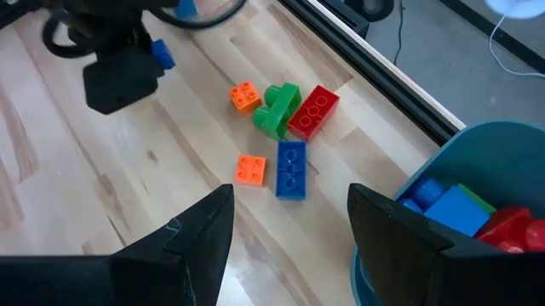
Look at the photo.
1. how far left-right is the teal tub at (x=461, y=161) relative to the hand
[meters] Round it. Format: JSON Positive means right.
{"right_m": 0.16}
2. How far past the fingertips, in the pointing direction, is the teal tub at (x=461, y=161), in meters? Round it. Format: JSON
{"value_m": 0.13}
